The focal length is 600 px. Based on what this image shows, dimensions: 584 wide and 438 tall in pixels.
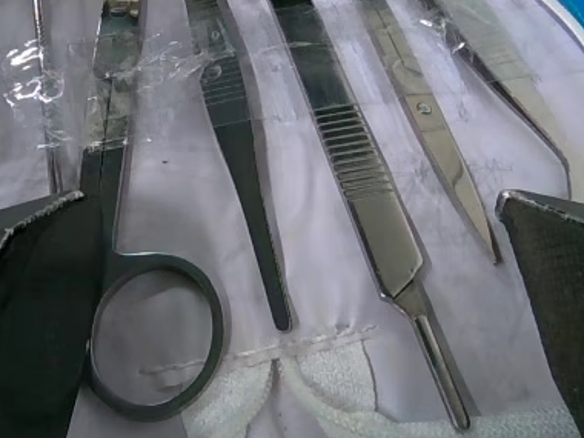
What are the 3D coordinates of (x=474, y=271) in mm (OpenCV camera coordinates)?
(30, 8, 103)

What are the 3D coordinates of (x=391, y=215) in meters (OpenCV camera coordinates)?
(0.017, -0.001, 0.106)

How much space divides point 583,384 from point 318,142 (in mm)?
58

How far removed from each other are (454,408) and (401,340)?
0.039ft

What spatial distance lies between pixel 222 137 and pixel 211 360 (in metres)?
0.04

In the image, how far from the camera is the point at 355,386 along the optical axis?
9.1 centimetres

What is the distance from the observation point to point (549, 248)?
0.272ft

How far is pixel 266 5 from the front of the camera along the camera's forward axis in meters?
0.14

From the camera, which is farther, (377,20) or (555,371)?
(377,20)

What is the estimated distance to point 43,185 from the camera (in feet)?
0.34

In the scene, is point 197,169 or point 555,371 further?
point 197,169

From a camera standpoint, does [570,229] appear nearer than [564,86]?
Yes

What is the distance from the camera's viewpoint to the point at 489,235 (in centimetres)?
10.6

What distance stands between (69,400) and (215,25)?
8.4 centimetres

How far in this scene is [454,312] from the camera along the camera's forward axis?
3.90 inches

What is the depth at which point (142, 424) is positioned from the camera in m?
0.09

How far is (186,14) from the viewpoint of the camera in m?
0.13

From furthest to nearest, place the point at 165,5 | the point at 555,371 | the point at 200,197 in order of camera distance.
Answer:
the point at 165,5
the point at 200,197
the point at 555,371

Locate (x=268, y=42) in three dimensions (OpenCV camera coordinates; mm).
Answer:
(-5, -38, 128)

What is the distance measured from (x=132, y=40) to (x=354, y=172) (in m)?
0.06

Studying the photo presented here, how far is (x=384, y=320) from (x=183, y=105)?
0.06m

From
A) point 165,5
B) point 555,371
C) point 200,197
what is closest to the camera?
point 555,371

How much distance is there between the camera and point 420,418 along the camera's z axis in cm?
8.9
